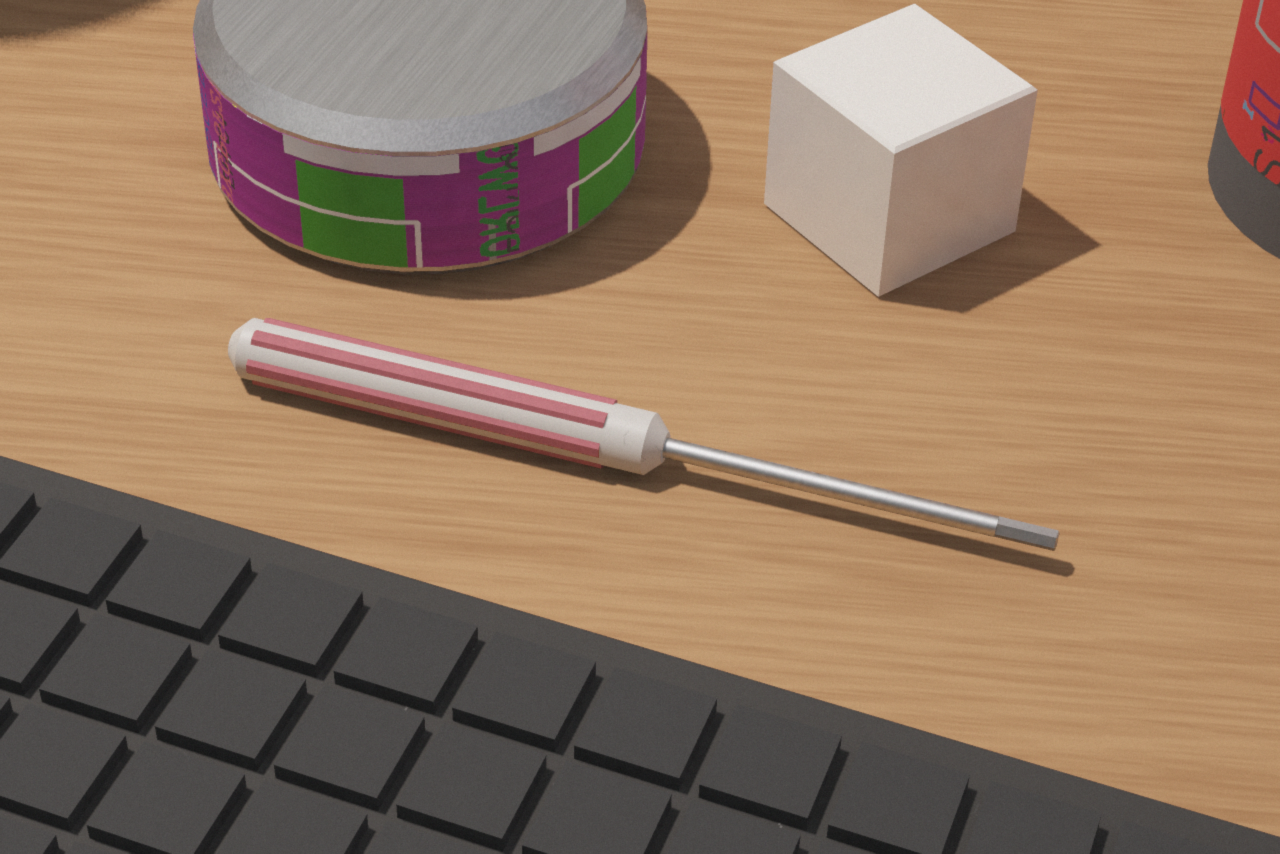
### How far into the scene is the cube at pixel 897,147, counting from the camera?
42.6 cm.

### How far into the scene is the screwdriver at pixel 540,417, counting from the camera?
40.9 cm.

### How far into the scene is the can at pixel 422,123, counting from the camera?
42.7 cm.

### How far into the scene is the spot at pixel 499,662, counting from the camera?
35.9 cm.

